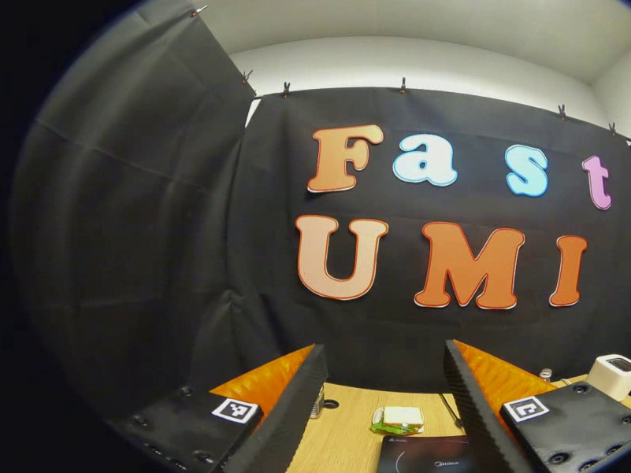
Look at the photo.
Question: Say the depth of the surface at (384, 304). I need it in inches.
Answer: It's about 29.1 inches away.

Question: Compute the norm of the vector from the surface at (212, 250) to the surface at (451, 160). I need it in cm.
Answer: About 88.9 centimeters, straight-line.

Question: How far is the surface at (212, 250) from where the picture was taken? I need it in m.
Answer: Looks like 0.809 meters.

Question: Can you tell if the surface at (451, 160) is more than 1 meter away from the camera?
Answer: No.

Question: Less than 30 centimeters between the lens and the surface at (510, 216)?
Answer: No.

